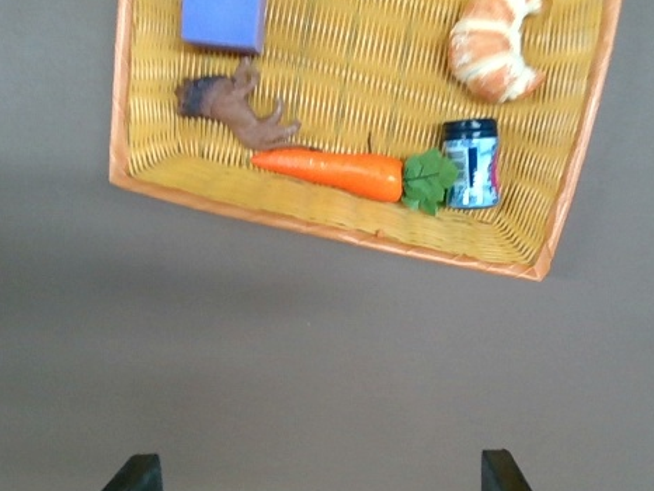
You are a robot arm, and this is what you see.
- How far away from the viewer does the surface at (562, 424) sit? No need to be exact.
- 56 cm.
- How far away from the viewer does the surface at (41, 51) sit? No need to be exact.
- 52 cm.
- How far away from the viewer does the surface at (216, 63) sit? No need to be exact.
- 51 cm.
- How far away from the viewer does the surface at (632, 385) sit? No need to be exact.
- 55 cm.
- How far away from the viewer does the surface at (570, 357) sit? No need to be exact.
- 55 cm.
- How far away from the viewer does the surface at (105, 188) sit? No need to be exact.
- 54 cm.
